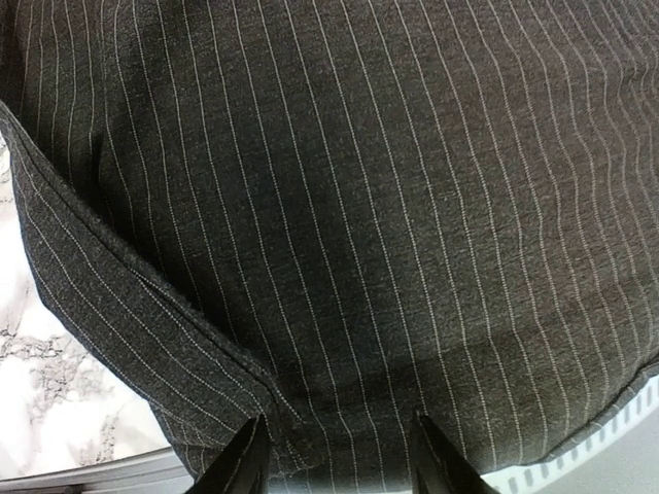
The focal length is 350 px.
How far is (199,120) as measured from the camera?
0.432 feet

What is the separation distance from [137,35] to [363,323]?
0.173 m

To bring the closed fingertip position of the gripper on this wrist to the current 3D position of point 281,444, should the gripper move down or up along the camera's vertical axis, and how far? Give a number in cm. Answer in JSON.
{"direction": "down", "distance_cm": 2.8}

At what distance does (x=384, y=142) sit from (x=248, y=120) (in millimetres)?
56

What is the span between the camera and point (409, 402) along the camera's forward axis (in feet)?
0.435

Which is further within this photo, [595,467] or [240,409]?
[595,467]

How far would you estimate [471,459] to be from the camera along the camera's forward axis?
0.116 meters

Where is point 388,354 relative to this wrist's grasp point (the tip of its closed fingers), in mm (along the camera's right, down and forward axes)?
(20, -12, 43)

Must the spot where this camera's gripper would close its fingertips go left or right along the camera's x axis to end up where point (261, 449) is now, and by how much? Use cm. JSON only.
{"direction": "left", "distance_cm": 2.2}

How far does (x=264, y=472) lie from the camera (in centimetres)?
8.4

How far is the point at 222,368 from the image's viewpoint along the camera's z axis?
0.125m

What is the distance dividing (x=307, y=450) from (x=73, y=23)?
25.6 cm

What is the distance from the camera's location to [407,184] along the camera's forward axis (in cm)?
13.1

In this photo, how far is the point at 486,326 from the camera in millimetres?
134

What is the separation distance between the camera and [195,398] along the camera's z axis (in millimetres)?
124

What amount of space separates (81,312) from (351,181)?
118mm

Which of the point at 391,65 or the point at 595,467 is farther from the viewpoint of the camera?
the point at 595,467

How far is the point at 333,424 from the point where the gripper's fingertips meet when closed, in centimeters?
5.1

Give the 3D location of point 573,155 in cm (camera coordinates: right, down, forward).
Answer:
(10.6, -4.4, 12.7)

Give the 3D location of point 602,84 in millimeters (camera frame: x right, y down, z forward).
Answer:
(130, -82, 121)

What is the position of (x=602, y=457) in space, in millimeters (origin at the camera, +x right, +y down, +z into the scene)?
(172, 131, 151)

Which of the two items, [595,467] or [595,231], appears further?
[595,467]

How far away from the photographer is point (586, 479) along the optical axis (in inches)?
6.04

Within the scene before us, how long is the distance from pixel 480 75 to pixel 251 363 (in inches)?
5.98

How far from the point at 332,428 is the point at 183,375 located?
2.64 inches
